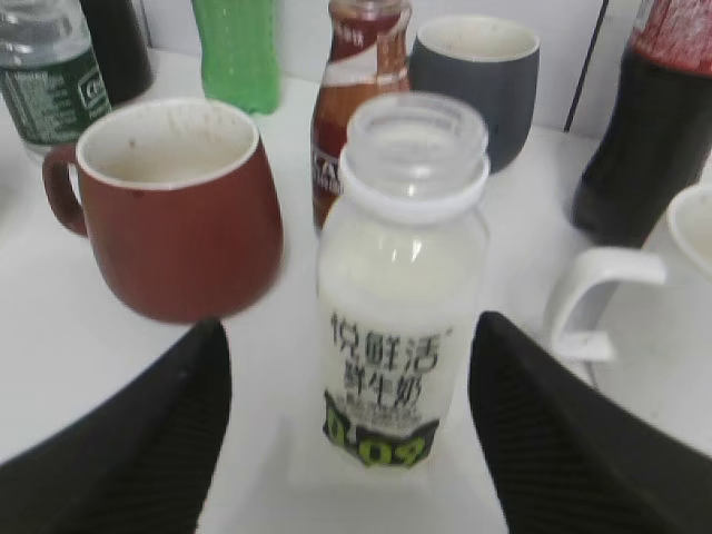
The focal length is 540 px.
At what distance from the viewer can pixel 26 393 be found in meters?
0.230

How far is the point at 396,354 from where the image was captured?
0.516ft

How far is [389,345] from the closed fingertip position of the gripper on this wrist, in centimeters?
3.6

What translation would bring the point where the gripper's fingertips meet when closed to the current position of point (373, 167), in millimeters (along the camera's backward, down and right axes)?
(-17, -46, 5)

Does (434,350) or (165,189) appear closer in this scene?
(434,350)

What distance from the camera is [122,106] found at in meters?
0.445

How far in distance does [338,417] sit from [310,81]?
0.356m

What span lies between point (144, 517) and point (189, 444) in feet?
0.066

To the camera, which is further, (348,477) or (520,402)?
(348,477)

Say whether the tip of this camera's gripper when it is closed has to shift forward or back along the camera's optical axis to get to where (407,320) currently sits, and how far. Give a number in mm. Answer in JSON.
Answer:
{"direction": "forward", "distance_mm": 29}

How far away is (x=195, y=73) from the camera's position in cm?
49.4

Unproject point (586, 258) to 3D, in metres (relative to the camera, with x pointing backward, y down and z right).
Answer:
(-0.204, 0.004, 0.085)

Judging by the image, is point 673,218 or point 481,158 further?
point 673,218

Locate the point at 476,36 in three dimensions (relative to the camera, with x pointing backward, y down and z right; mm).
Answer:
(-373, -143, 80)

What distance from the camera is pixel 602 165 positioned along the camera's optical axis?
29.8 cm

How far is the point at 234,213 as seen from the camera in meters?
0.231

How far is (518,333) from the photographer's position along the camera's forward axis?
10.9 cm

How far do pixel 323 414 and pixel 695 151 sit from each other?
0.714 ft

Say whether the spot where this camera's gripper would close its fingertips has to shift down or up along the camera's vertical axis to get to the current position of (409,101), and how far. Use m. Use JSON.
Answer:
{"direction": "up", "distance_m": 0.067}

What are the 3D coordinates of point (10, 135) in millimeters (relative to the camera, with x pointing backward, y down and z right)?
(-391, -79, -247)

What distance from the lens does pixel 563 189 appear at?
35.7cm

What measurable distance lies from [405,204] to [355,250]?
0.070ft

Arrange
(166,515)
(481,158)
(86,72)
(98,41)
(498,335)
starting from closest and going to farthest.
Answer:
(166,515) < (498,335) < (481,158) < (86,72) < (98,41)

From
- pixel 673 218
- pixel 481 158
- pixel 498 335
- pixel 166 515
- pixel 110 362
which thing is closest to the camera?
pixel 166 515

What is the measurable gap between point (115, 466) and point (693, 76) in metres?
0.268

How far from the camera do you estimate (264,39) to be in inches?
15.83
